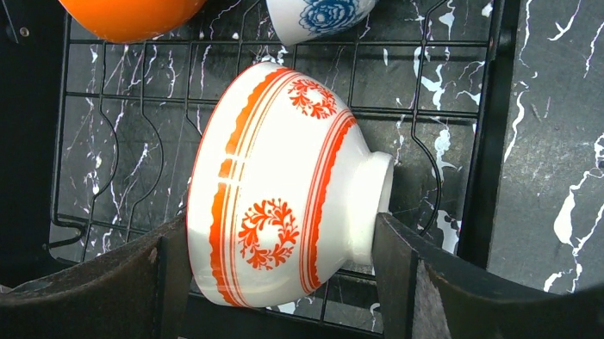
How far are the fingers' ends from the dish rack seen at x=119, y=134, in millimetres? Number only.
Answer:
195
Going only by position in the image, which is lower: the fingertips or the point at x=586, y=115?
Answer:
the fingertips
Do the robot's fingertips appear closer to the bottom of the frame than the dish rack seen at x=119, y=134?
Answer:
yes
